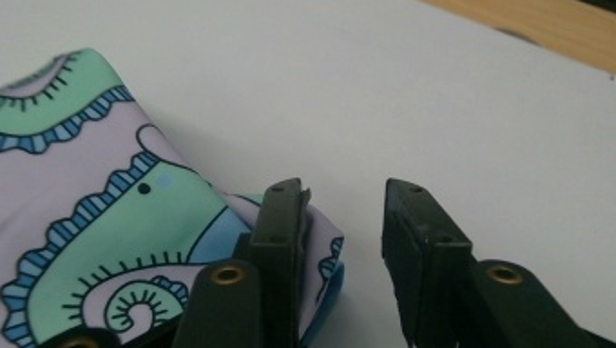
- I need to know if the cloth @ (91, 232) is closer than 4 cm to the camera.
= nope
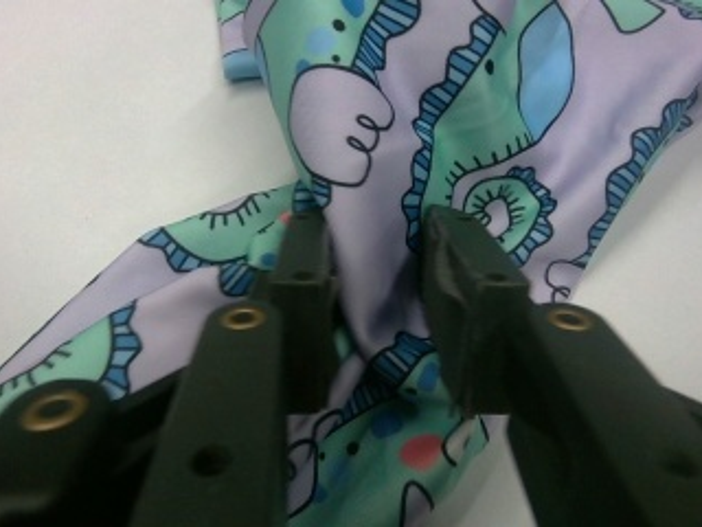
- I need to know if the spot at (297, 36) is closer than 20 cm to the camera.
= yep
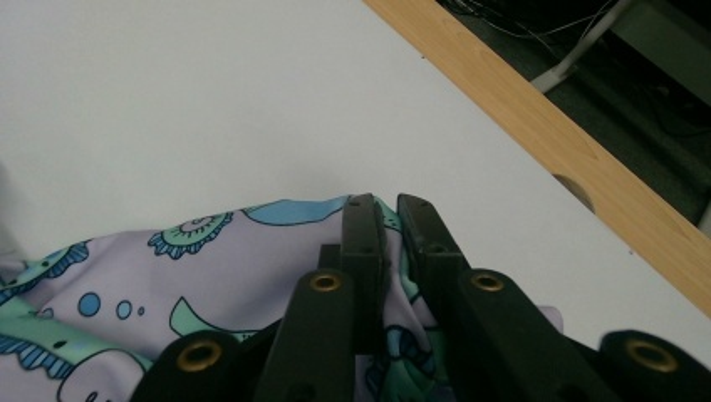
- I need to know if the cloth @ (208, 270) is closer than 15 cm to the camera.
= yep
